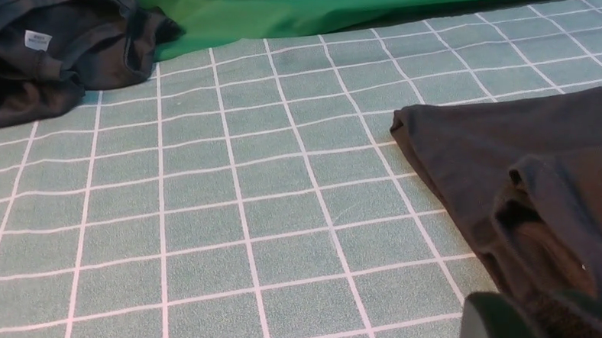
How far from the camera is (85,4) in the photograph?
0.565 metres

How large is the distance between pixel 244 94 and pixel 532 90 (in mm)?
209

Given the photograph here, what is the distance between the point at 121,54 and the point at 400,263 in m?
0.324

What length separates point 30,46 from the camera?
508 mm

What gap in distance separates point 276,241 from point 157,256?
0.066 m

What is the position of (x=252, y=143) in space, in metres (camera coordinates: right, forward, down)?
(-0.033, 0.469, -0.017)

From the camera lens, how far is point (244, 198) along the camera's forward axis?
416 millimetres

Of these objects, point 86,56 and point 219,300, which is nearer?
point 219,300

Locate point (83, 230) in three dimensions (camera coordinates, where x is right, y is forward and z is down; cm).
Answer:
(-12.8, 40.0, 3.6)

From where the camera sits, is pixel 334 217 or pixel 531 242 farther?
pixel 334 217

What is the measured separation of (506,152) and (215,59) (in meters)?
0.264

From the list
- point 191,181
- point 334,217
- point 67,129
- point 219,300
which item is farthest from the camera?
point 67,129

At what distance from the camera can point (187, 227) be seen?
39.6 centimetres

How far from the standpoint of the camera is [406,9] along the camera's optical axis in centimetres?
62.6

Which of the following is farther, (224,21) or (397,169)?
(224,21)

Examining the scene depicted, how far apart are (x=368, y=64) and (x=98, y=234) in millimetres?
264

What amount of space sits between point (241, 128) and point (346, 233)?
14.0 cm

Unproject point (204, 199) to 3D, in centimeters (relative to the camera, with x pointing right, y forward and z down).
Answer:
(-5.9, 41.8, 1.9)

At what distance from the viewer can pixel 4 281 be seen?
0.366 meters

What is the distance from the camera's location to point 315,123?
0.484 meters

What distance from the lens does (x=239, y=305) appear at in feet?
1.123

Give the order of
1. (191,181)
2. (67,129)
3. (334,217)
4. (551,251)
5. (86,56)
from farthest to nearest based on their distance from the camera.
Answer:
(86,56)
(67,129)
(191,181)
(334,217)
(551,251)

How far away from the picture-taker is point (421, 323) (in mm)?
328
